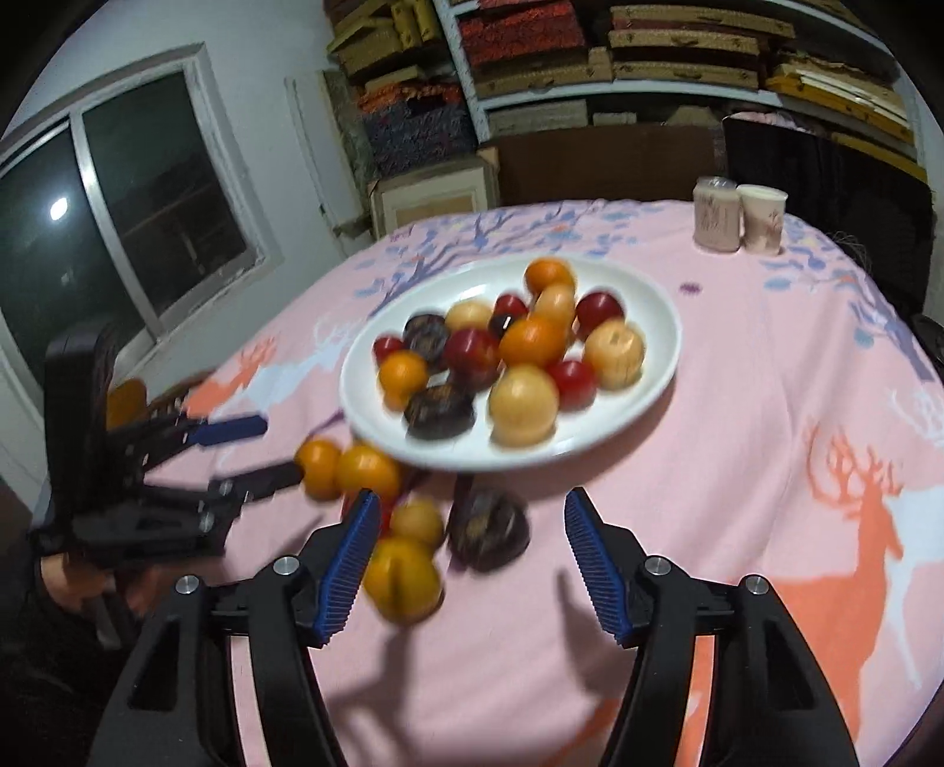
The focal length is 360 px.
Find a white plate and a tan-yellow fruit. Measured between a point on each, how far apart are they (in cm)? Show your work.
White plate: pixel (650, 307), depth ~ 24.9 cm
Tan-yellow fruit: pixel (523, 400), depth ~ 19.1 cm
Gap in the image plane ~ 13.1 cm
Depth gap = 24.9 - 19.1 = 5.8 cm
Straight-line distance = sqrt(gap in the image plane**2 + depth gap**2) = sqrt(13.1**2 + 5.8**2) = 14.3 cm
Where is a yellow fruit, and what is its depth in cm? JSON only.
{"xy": [401, 576], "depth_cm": 14.3}
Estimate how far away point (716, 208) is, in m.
0.32
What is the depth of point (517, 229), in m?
0.54
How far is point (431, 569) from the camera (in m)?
0.15
